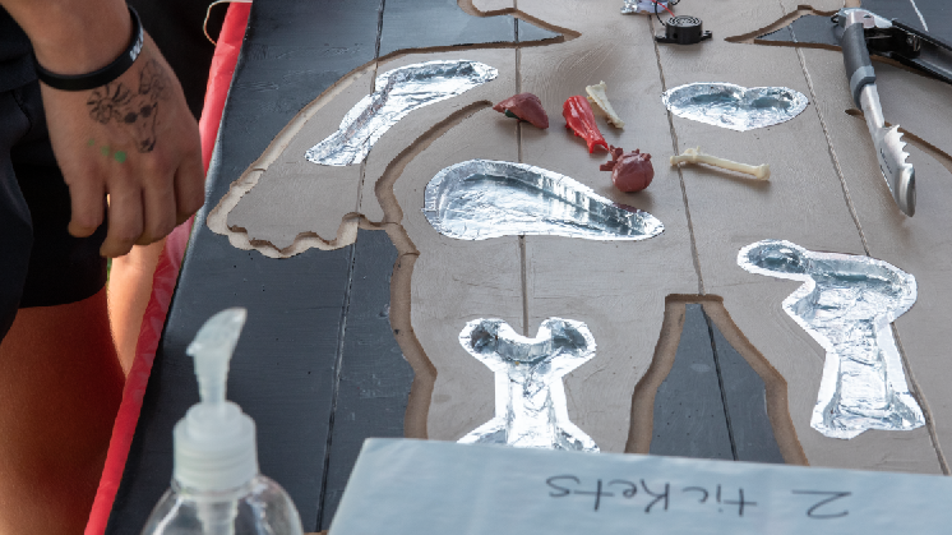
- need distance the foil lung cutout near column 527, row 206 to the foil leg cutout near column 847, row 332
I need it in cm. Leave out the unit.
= 26
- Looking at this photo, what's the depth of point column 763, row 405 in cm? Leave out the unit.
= 111
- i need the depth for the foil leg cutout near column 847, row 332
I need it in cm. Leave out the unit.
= 117
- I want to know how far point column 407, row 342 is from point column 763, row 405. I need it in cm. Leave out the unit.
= 23
